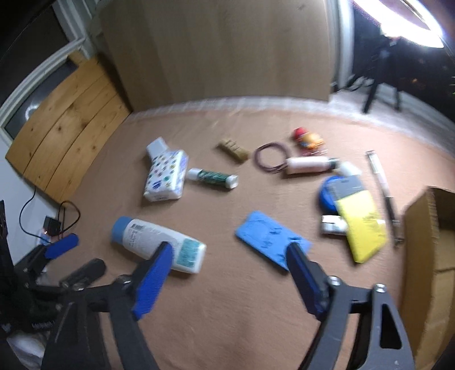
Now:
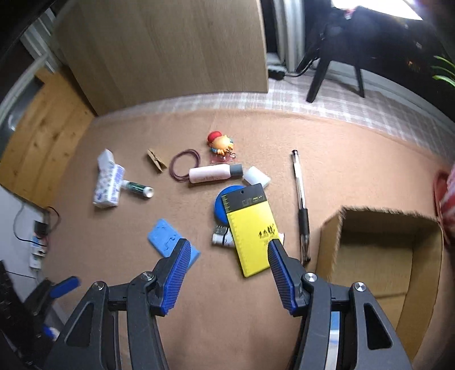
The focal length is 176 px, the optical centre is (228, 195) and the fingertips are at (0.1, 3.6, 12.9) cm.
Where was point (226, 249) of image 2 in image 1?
[335, 238]
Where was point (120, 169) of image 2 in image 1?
[184, 158]
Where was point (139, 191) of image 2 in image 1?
[219, 181]
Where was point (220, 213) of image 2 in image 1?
[327, 201]
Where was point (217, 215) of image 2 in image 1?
[325, 204]
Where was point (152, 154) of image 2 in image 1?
[229, 144]
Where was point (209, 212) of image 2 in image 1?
[312, 203]
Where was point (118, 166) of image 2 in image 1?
[182, 153]
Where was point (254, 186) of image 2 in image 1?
[352, 177]
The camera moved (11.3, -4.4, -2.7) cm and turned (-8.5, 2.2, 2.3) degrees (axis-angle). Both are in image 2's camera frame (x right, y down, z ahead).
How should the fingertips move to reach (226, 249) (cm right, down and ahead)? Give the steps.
Match in image 1: (335, 238)
Lens distortion: too large to triangulate
Depth by eye ≈ 19.6 cm
Right of the camera ≈ -0.3 cm
Down from the camera ≈ 6.2 cm
Offset = (right, down, depth) − fingertips = (-0.3, 6.2, 19.6) − (0.1, 3.6, 12.9) = (-0.4, 2.6, 6.7) cm
Would closing now pinch that exact spot? no
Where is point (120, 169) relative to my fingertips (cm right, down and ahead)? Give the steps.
Match in image 1: (184, 158)
Lens distortion: too large to triangulate
Depth by eye ≈ 27.3 cm
Right of the camera ≈ -19.5 cm
Down from the camera ≈ -4.7 cm
Offset = (right, down, depth) − fingertips = (-19.5, -4.7, 27.3) − (0.1, 3.6, 12.9) = (-19.6, -8.3, 14.4) cm
Would closing now pinch that exact spot? no
